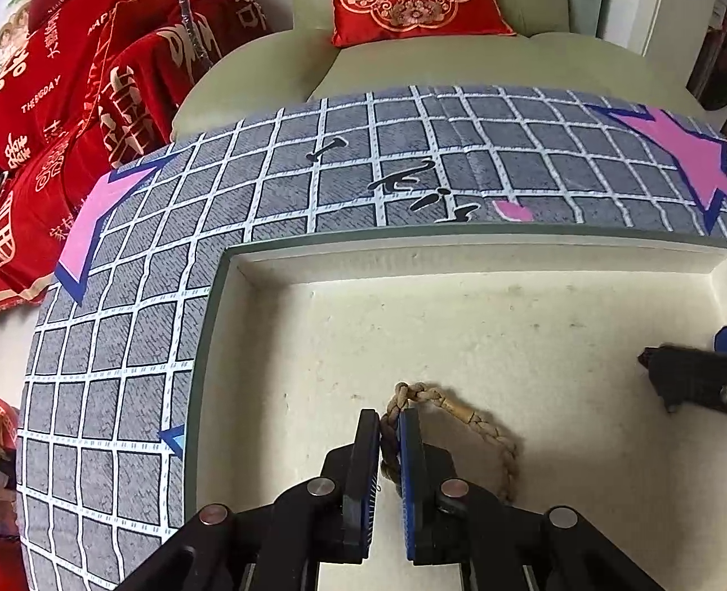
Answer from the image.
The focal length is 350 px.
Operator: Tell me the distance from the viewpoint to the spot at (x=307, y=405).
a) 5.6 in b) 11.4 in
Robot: a
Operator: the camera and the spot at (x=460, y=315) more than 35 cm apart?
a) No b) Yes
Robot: a
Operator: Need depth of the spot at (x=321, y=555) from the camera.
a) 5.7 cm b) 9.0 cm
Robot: a
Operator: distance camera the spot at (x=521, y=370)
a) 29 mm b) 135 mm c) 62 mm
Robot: b
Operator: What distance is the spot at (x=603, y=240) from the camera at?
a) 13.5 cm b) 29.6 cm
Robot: a
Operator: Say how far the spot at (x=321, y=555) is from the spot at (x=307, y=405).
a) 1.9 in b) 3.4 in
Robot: b
